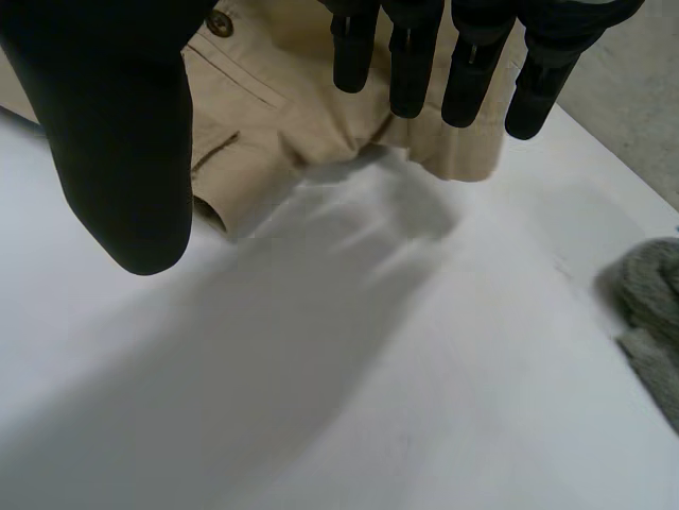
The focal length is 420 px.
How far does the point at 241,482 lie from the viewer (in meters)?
0.138

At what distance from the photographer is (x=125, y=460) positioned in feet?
0.417

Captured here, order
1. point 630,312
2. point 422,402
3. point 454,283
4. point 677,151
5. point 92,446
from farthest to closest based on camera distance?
point 677,151, point 630,312, point 454,283, point 422,402, point 92,446

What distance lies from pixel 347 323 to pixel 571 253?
0.768 feet

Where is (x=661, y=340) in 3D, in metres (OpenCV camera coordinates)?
(0.216, 0.059, 0.275)

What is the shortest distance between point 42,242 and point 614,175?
1.964ft

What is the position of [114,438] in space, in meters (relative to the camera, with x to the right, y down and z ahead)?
(-0.069, 0.058, 0.129)

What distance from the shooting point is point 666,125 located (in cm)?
54.4

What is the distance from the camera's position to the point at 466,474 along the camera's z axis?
17.7 centimetres

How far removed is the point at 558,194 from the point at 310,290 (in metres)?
0.310

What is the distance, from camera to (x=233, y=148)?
0.209 m

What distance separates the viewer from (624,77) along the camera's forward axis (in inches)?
21.70

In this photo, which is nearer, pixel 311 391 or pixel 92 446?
pixel 92 446

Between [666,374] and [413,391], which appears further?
[666,374]

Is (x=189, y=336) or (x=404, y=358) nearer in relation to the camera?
(x=189, y=336)

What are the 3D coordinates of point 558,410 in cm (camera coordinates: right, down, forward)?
(12.0, 8.6, 22.4)

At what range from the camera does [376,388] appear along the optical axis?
0.182 metres

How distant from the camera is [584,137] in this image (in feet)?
1.853

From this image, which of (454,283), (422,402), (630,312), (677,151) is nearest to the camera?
(422,402)

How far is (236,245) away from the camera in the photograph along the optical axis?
7.56 inches

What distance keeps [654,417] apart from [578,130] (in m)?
0.441

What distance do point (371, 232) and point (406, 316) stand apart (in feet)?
0.175

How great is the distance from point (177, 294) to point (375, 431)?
3.80 inches
